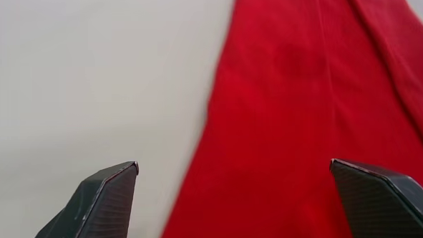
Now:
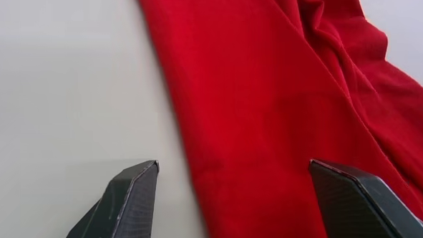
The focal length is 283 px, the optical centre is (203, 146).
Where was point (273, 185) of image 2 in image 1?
[287, 89]
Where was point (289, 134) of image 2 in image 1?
[292, 69]
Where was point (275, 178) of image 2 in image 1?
[287, 86]
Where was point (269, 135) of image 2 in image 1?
[280, 70]
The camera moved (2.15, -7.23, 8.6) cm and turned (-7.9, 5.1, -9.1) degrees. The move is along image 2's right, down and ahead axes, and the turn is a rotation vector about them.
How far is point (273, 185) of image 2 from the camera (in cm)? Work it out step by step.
In image 1: (287, 89)
Lens distortion: small
Corrected for the turn = (287, 89) rotated by (7.9, -5.1, 9.1) degrees = (274, 61)
Shift in y = 61 - 185 = -124 px
Pixels from centre = 61 - 146 = -85 px
Depth = (focal length × move down - pixels from centre × move ahead) / shift = (283 × (-7.23) - (-85) × 8.6) / (-124) = (-2046.09 - (-731)) / (-124) = -1315.09 / (-124) = 10.6 cm
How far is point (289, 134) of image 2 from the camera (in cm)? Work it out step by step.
In image 1: (292, 69)
Lens distortion: small
Corrected for the turn = (292, 69) rotated by (7.9, -5.1, 9.1) degrees = (283, 42)
Shift in y = 42 - 134 = -92 px
Pixels from centre = 42 - 146 = -104 px
Depth = (focal length × move down - pixels from centre × move ahead) / shift = (283 × (-7.23) - (-104) × 8.6) / (-92) = (-2046.09 - (-894.4)) / (-92) = -1151.69 / (-92) = 12.5 cm
